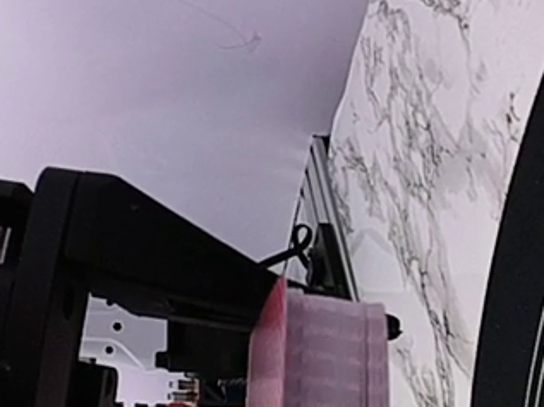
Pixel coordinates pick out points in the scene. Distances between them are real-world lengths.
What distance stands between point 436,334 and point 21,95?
495 mm

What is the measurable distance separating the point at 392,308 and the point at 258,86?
0.305 m

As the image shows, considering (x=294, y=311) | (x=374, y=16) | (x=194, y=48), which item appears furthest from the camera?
(x=194, y=48)

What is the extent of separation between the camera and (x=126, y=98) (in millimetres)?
601

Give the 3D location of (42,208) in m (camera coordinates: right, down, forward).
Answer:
(-0.047, 0.001, 0.116)

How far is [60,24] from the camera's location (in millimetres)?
537

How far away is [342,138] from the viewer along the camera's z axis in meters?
0.522

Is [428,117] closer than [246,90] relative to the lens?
Yes

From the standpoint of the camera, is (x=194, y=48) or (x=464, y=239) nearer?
(x=464, y=239)

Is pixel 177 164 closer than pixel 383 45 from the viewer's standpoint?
No

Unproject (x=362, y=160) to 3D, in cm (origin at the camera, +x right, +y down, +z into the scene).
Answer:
(7.0, -3.3, 45.2)

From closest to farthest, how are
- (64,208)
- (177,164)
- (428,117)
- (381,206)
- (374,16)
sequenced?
1. (64,208)
2. (428,117)
3. (381,206)
4. (374,16)
5. (177,164)

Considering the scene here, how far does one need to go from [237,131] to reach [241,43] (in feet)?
0.354

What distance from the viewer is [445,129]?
310mm

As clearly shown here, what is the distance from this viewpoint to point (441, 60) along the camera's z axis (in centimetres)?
31.8

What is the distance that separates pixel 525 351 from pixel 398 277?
0.151 m

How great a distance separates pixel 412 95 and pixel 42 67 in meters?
0.394

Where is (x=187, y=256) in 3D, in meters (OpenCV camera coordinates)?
(-0.018, 0.011, 0.126)

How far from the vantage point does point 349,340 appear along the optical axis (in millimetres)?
91

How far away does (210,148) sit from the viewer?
65.0 cm

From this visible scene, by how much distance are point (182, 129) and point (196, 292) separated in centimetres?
52.1

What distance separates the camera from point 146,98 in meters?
0.602

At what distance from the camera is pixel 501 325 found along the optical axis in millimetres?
235
